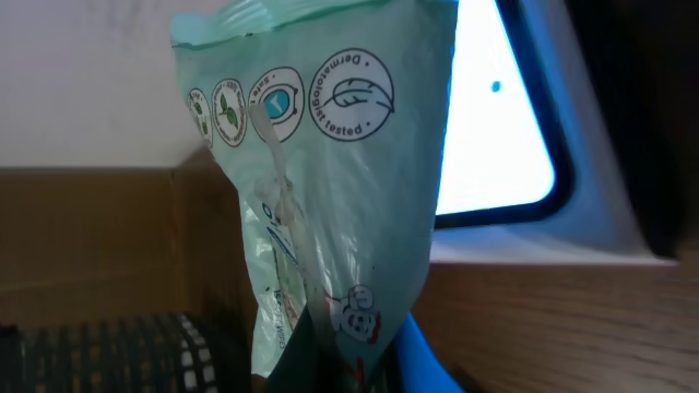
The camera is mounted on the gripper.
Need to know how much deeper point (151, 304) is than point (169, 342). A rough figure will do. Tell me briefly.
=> The difference in camera distance, point (151, 304) minus point (169, 342), is 29 centimetres.
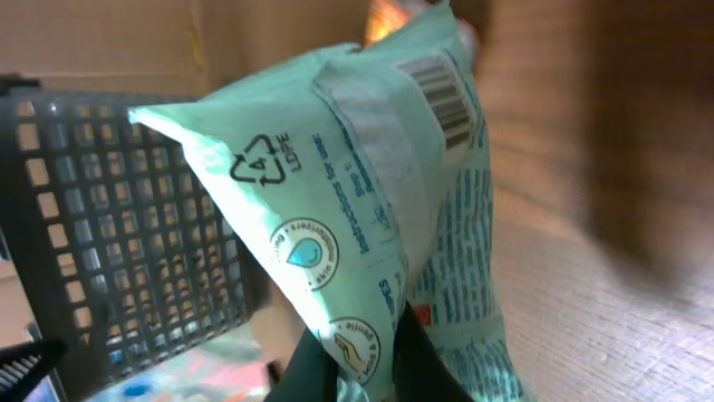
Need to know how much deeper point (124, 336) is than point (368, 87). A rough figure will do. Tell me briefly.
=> The difference in camera distance, point (124, 336) minus point (368, 87), is 39 centimetres.
